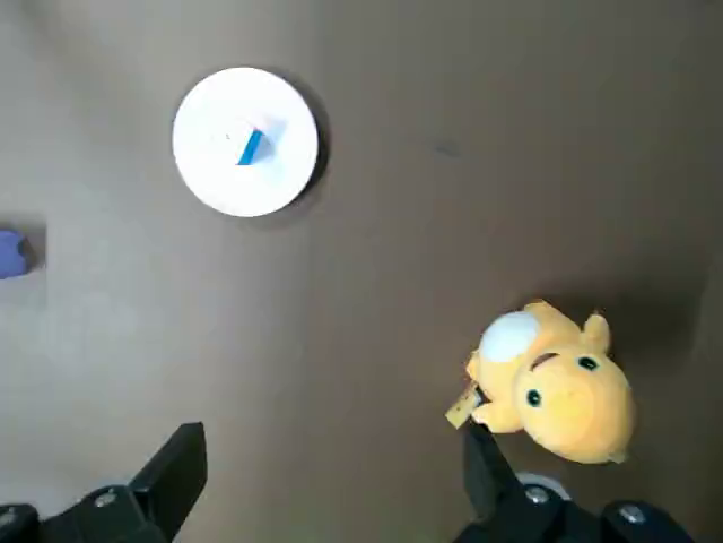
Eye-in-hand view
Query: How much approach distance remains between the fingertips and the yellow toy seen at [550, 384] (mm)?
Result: 253
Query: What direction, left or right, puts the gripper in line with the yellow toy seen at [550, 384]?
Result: right
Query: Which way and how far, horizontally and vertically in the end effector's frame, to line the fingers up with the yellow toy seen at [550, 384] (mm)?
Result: 186 to the right, then 80 down
